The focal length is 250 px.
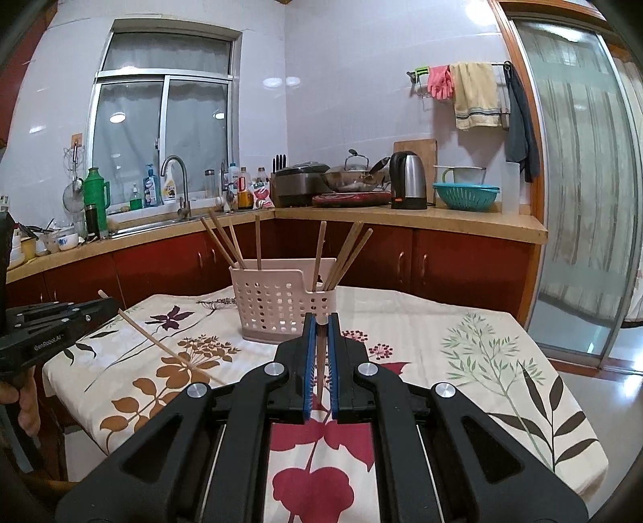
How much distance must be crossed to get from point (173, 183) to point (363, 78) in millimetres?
1377

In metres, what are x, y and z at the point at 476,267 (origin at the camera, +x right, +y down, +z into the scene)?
(0.444, 0.025, 0.615)

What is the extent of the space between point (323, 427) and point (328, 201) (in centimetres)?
95.6

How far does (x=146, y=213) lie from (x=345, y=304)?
1295 mm

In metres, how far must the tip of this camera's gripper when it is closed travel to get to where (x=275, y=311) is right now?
0.31

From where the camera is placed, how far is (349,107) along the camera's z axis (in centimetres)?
138.5

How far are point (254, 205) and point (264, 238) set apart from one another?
31.2cm

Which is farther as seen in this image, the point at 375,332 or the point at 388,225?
the point at 388,225

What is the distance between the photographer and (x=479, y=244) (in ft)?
1.94

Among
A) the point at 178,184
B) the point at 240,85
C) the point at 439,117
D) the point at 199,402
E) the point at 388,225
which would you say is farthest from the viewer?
the point at 240,85

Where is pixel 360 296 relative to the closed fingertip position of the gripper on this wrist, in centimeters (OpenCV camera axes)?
(10.1, 6.4, 53.0)

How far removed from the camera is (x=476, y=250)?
1.980ft

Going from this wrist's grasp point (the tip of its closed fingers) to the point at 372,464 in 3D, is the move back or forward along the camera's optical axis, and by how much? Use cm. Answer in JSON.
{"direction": "forward", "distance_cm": 6.5}

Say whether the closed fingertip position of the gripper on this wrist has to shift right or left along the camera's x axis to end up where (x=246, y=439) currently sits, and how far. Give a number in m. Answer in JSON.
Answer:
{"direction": "left", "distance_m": 0.021}

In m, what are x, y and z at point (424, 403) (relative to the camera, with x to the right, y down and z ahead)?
(0.033, 0.047, 0.066)

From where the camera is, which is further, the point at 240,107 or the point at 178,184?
the point at 240,107

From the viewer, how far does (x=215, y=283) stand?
3.328 ft

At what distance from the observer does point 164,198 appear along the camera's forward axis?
129.1cm

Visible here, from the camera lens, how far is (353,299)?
24.88 inches

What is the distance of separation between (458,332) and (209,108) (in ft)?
6.68

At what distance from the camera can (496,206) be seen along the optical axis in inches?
34.16

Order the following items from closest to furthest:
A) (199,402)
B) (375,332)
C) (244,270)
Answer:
(199,402)
(244,270)
(375,332)

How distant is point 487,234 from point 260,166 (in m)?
1.36

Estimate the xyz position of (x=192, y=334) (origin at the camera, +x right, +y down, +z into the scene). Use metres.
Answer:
(-0.278, 0.161, 0.460)

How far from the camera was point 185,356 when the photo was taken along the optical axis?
38.6 cm

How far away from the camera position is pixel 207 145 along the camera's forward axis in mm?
1558

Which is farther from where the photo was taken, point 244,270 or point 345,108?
point 345,108
